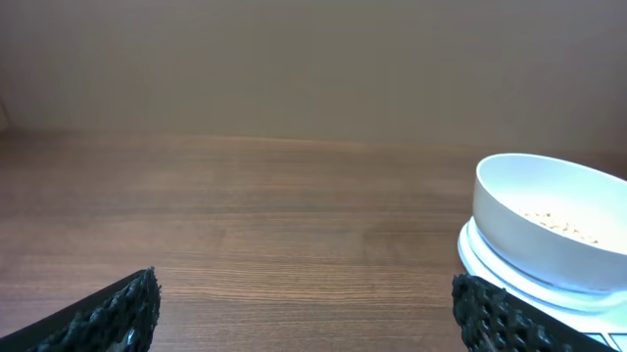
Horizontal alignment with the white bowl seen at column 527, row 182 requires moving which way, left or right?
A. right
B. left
A
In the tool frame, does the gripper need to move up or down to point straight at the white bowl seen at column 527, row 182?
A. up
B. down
B
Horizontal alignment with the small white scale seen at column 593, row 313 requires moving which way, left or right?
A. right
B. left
A
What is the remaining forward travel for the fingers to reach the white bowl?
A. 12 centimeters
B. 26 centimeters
B
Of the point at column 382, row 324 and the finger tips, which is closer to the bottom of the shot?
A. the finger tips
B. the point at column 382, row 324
B
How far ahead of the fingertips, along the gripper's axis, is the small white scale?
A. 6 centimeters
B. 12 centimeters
B
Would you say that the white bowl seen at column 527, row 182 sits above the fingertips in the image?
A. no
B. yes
B
